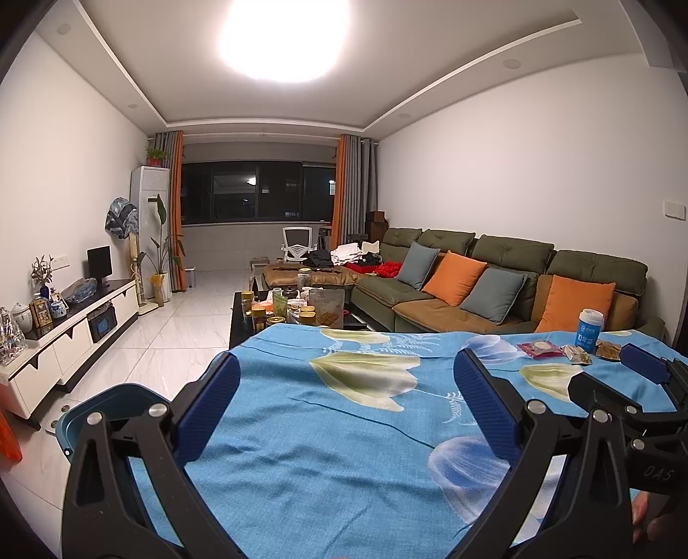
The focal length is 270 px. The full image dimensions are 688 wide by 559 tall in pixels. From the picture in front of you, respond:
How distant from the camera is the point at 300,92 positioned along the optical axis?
7.761 feet

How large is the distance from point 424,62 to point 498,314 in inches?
83.00

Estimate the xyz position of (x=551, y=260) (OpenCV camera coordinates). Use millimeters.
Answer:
(1332, -112, 1354)

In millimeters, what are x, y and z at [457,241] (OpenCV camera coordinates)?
(949, -311, 2136)

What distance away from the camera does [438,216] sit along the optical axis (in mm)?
2660

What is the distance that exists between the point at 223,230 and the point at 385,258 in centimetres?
295.4

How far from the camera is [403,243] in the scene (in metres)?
2.850

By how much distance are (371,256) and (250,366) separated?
9.053ft

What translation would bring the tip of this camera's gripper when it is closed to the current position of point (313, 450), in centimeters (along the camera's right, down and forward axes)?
(-2.9, 11.7, 6.6)

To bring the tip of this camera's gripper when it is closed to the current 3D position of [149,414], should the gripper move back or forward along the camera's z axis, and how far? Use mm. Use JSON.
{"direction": "back", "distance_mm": 75}

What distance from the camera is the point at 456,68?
5.400ft

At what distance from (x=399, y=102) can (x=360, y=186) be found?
149.7 cm

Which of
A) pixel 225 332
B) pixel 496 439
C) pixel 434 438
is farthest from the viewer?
pixel 225 332

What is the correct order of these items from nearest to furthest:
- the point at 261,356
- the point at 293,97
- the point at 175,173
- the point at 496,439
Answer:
1. the point at 496,439
2. the point at 261,356
3. the point at 293,97
4. the point at 175,173

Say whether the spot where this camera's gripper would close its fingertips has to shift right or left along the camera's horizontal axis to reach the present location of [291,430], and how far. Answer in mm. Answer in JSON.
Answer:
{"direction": "left", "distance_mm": 54}

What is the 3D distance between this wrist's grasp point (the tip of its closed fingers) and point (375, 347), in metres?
0.301

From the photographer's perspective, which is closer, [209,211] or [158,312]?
[158,312]

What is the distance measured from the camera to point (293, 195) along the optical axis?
15.171 ft

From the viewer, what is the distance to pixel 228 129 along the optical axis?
303.2 centimetres

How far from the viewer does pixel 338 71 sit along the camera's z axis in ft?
6.364

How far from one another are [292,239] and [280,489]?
386.3cm

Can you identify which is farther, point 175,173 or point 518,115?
point 175,173

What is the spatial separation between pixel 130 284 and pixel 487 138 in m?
3.699

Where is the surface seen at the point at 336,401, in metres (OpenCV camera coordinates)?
(-0.012, 0.139, 0.274)

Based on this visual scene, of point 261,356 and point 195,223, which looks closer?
point 261,356

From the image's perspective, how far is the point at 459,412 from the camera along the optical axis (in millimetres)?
251

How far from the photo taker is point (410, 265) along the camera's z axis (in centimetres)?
237.8
